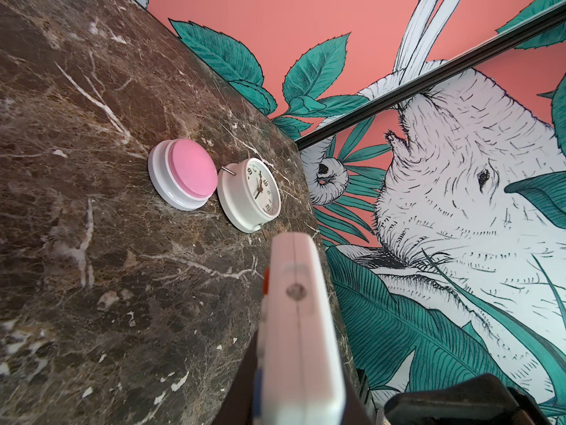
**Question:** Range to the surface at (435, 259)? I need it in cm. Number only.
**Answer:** 66.8

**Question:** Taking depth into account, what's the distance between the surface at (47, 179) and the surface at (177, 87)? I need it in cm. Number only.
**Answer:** 22.9

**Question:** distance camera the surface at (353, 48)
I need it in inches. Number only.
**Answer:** 22.1

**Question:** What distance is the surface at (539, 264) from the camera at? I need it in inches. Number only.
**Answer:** 22.3

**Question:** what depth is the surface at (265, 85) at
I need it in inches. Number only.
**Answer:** 23.6

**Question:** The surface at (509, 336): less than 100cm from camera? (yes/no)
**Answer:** Yes

